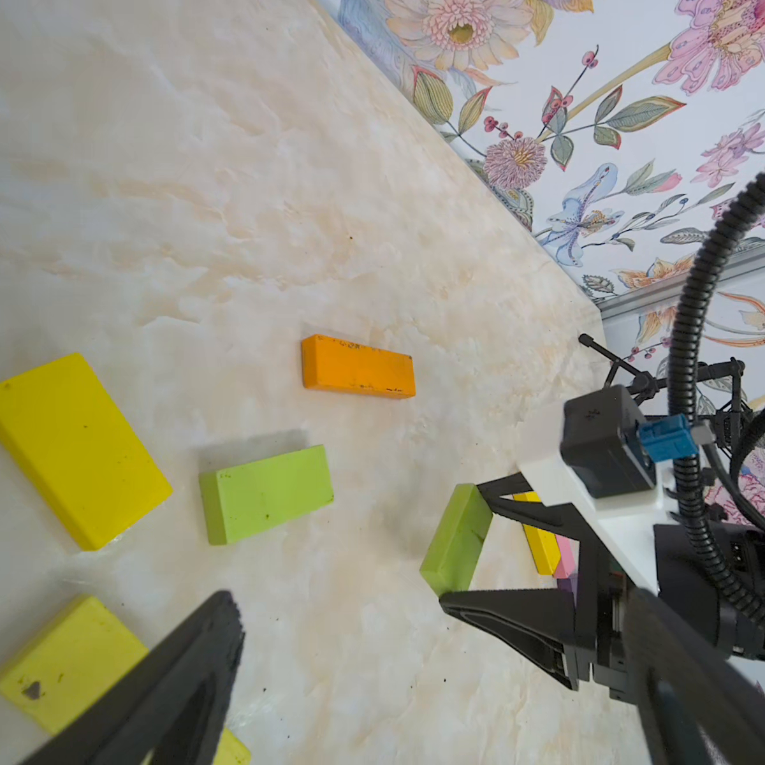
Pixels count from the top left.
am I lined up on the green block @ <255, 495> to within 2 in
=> No
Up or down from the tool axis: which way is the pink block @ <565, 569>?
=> down
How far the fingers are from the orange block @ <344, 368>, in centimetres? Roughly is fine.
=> 18
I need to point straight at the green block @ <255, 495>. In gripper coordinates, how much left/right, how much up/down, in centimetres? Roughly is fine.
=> left: 8; down: 5
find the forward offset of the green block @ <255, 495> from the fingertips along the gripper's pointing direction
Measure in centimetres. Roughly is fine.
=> 9
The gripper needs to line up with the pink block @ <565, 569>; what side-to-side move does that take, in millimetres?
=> right: 134
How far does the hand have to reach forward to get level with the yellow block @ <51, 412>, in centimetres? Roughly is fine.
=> 6
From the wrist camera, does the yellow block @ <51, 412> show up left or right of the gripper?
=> left
